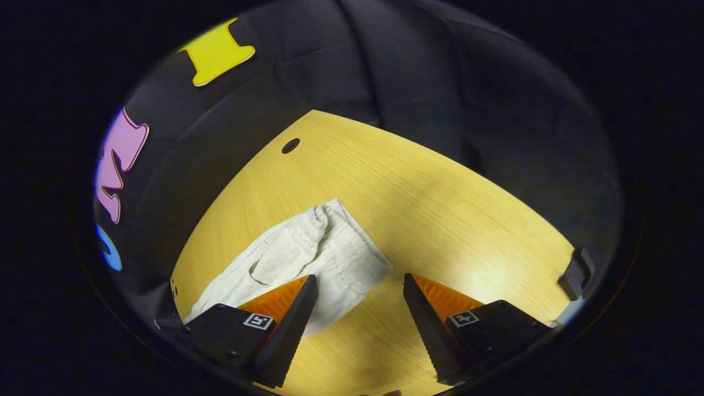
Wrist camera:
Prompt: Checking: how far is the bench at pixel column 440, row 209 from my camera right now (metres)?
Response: About 0.171 m

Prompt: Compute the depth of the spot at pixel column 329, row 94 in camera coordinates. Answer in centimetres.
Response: About 43.0 cm

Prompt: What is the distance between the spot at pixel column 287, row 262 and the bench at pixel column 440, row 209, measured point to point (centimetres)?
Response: About 18.2 cm

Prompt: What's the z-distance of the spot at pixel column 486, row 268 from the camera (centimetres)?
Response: About 11.6 cm

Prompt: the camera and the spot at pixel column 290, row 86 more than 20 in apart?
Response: No

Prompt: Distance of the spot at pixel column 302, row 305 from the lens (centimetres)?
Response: About 9.6 cm

